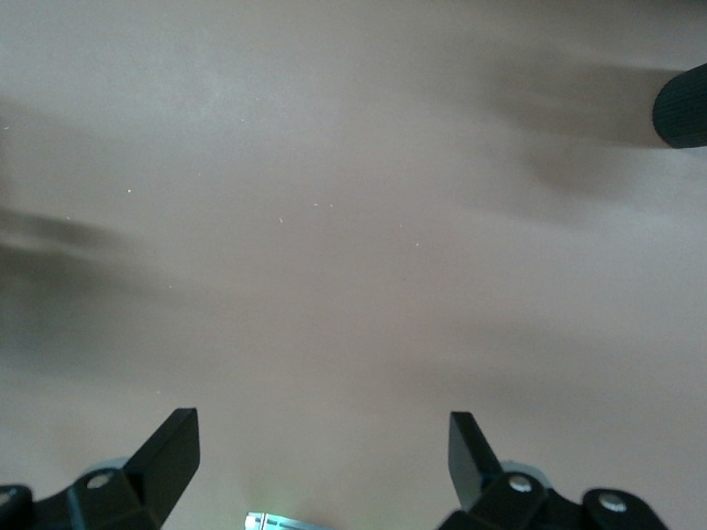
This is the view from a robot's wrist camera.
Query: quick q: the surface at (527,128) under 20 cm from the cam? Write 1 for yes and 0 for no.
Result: 0
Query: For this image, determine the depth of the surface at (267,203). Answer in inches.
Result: 23.6 in
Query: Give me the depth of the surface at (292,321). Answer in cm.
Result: 62.8 cm
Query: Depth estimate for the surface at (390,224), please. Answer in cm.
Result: 59.5 cm
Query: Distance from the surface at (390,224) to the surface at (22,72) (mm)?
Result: 548 mm
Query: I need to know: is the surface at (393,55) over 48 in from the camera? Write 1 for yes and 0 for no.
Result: 0
